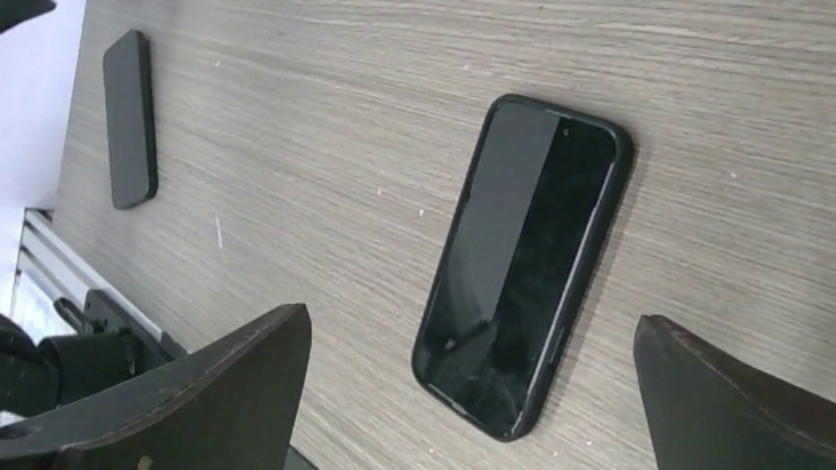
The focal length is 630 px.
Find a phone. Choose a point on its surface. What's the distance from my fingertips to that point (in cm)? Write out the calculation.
Where the fingertips would meet: pixel (468, 327), depth ≈ 14.9 cm
Phone: pixel (523, 266), depth ≈ 27.9 cm
Forward = object depth - fingertip depth = 27.9 - 14.9 = 13.0 cm
Right of the fingertips ≈ 2.2 cm
Down from the fingertips ≈ -1.2 cm
Total distance = √(forward² + right² + down²) = √(13.0² + 2.2² + (-1.2)²) = 13.2 cm
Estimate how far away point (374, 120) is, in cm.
35.5
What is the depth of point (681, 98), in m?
0.25
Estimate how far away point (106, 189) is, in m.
0.57
